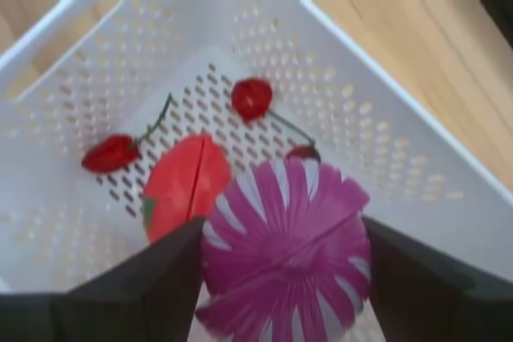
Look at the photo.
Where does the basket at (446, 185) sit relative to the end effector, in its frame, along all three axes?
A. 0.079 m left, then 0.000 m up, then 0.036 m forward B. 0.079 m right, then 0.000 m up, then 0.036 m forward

B. 0.079 m right, then 0.000 m up, then 0.036 m forward

